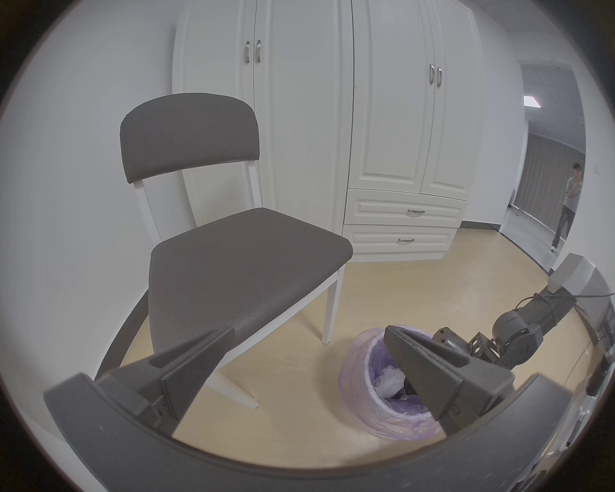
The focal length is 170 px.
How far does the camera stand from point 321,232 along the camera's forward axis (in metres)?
0.379

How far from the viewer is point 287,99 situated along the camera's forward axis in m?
0.518

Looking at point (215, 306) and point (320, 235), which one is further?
point (320, 235)

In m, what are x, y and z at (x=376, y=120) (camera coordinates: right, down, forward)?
(0.292, -0.534, 0.562)

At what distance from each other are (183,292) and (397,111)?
930 mm

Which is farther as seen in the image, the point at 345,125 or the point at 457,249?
the point at 457,249

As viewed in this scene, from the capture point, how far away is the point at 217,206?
2.462ft

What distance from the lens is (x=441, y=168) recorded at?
658 mm

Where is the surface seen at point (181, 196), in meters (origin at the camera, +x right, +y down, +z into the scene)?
(-0.813, -0.329, 0.892)

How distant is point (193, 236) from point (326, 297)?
0.615 m

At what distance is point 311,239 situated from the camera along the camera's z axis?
1.150ft

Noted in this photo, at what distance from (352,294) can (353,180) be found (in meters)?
0.544

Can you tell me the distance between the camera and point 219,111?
340 mm

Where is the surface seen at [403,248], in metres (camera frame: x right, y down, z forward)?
(0.583, 0.008, 0.922)

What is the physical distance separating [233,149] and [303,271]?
40.6 cm

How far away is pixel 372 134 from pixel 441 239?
78.4cm

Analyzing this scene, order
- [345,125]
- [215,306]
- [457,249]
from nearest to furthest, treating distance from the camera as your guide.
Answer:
[215,306]
[345,125]
[457,249]

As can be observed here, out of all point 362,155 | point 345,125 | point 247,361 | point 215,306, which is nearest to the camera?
point 215,306

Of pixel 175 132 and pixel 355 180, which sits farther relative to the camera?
pixel 355 180

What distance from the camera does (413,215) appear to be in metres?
0.795

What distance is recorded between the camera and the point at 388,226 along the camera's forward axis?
2.754 ft

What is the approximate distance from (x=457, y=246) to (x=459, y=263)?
296mm

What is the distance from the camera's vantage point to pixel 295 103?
0.530 m
